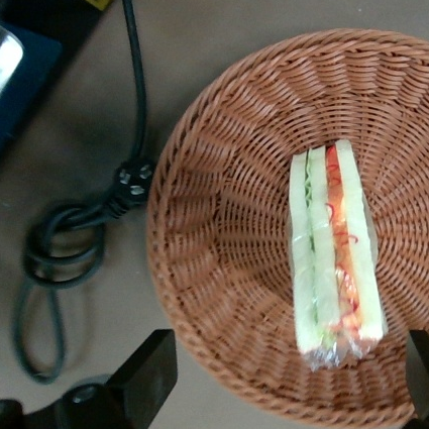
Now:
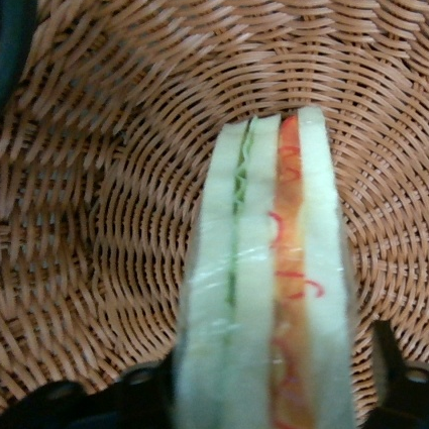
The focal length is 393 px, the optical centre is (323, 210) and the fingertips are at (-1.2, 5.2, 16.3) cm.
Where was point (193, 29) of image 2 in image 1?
[267, 103]
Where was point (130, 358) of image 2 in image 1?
[250, 307]
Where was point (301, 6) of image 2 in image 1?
[330, 81]
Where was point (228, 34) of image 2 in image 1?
[287, 101]
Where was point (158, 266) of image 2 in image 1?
[262, 247]
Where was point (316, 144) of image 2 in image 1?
[348, 162]
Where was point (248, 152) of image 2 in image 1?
[310, 171]
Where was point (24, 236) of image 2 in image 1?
[188, 238]
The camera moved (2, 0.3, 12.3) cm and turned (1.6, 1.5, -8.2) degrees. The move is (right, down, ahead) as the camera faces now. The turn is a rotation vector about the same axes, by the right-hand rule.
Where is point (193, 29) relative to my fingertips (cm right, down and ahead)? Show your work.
Same point in image 1: (267, 103)
Lens distortion: small
Without the rotation = (267, 103) rotated by (-1.6, -1.5, 8.2) degrees = (272, 107)
Parallax in x = 272 - 193 = 79 px
Pixels from centre = 272 - 323 = -51 px
Depth = (focal length · move right - pixels from centre · move ahead) / parallax = (393 · 2 - (-51) · 12.3) / 79 = (786 - (-627.3)) / 79 = 1413.3 / 79 = 17.9 cm
Right of the camera = (x - centre x) · depth / focal length = (193 - 323) · 17.9 / 393 = -5.9 cm
Down from the camera = (y - centre y) · depth / focal length = (29 - 210) · 17.9 / 393 = -8.2 cm
From the fingertips = (right, down, depth) - fingertips = (-5.9, -8.2, 17.9) - (-1.2, 5.2, 16.3) = (-4.7, -13.4, 1.6) cm
Between the fingers? no
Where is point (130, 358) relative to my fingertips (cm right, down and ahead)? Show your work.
Same point in image 1: (250, 307)
Lens distortion: small
Without the rotation = (250, 307) rotated by (-1.6, -1.5, 8.2) degrees = (225, 307)
Parallax in x = 225 - 130 = 95 px
Pixels from centre = 225 - 323 = -98 px
Depth = (focal length · move right - pixels from centre · move ahead) / parallax = (393 · 2 - (-98) · 12.3) / 95 = (786 - (-1205.4)) / 95 = 1991.4 / 95 = 21.0 cm
Right of the camera ≈ -10.5 cm
Down from the camera ≈ 8.1 cm
From the fingertips = (right, down, depth) - fingertips = (-10.5, 8.1, 21.0) - (-1.2, 5.2, 16.3) = (-9.3, 2.9, 4.7) cm
Between the fingers? no
